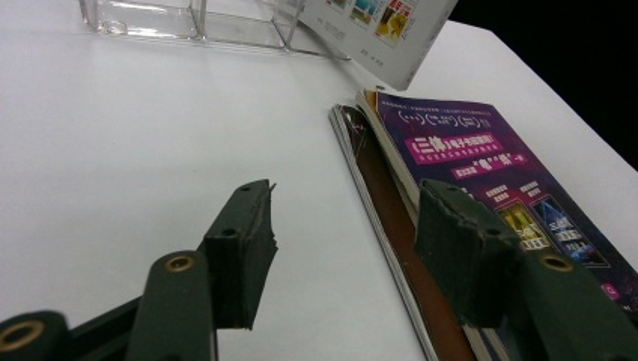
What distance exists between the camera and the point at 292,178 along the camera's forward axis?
22.3 cm

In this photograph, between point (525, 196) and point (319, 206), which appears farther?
point (525, 196)

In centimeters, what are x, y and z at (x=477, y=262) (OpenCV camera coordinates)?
(3.5, 1.8, 7.2)

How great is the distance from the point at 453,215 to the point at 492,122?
30.5cm

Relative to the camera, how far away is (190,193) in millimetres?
188

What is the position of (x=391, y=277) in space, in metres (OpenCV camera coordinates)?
(0.046, 0.060, 0.203)

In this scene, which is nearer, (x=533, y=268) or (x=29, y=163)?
(x=533, y=268)

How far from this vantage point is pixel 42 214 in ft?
0.501

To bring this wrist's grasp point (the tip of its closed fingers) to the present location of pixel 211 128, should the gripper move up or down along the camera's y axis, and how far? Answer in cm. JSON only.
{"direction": "up", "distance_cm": 4.4}

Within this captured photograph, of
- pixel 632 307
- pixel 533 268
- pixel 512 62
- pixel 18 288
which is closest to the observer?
pixel 533 268

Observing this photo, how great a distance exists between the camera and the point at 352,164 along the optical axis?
244 mm

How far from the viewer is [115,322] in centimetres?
6.1

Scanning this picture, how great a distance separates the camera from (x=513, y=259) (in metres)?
0.070

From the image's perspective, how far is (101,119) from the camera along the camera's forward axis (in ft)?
0.645

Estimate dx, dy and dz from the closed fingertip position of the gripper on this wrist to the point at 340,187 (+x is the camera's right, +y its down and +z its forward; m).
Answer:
(0.007, -0.003, 0.121)

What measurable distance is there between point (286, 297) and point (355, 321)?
0.040 metres

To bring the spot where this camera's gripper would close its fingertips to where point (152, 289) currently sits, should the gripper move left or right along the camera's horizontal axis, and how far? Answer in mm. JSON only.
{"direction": "left", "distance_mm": 40}

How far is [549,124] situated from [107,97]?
525 millimetres

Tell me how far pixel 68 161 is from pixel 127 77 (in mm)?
80

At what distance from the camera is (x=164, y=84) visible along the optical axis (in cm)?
23.3

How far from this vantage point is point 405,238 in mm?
219

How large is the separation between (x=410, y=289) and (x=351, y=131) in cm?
12.8

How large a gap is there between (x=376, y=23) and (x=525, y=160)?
0.194 metres

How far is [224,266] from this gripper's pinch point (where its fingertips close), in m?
0.053

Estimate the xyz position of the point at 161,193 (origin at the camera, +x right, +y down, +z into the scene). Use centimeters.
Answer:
(-8.7, 0.7, 18.2)

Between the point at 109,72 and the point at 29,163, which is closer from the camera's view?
the point at 29,163

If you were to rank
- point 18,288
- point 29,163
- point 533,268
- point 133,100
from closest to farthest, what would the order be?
point 533,268, point 18,288, point 29,163, point 133,100
